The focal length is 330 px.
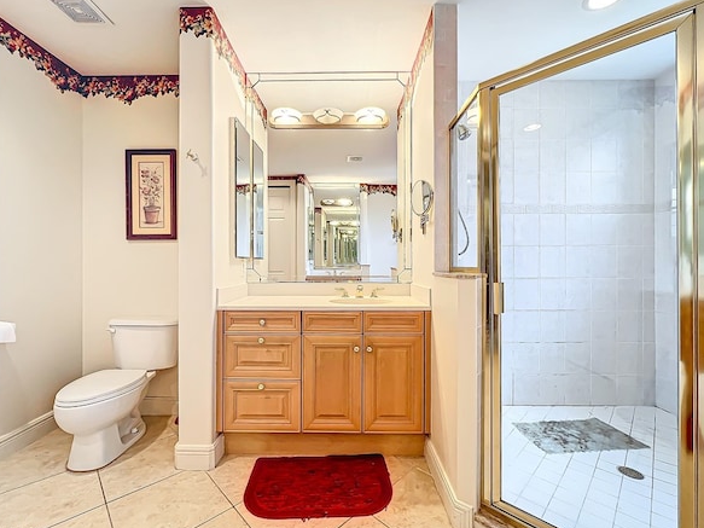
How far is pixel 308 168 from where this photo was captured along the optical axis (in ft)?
8.32

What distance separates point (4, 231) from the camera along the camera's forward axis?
70.0 inches

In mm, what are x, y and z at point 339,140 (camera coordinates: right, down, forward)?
(-96, -936, 2534)

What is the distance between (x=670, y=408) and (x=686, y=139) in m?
0.87

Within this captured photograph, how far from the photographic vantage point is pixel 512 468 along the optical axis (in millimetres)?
1575

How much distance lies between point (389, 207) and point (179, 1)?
1690mm

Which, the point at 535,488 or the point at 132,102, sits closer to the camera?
the point at 535,488

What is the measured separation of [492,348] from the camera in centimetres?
139

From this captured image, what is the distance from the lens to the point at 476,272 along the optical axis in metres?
1.48

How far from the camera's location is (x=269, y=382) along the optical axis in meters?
1.80

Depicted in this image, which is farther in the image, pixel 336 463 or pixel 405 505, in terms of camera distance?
pixel 336 463

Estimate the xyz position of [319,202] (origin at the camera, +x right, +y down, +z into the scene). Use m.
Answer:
(-0.25, -0.47, 2.55)

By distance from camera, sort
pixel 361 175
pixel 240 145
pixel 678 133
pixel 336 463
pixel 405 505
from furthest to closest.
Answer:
pixel 361 175, pixel 240 145, pixel 336 463, pixel 405 505, pixel 678 133

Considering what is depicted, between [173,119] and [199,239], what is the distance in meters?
1.13

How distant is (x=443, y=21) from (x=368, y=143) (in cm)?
93

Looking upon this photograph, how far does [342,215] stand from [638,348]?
6.93 ft

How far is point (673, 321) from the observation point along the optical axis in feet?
3.79

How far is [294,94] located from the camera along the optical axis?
241cm

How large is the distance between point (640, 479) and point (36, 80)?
3.85 metres

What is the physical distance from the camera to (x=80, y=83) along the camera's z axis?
227 centimetres

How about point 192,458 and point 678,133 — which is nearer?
point 678,133

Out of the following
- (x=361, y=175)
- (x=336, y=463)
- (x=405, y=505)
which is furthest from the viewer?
(x=361, y=175)

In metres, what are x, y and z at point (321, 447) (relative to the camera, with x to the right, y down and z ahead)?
(-0.17, 1.02, 1.86)
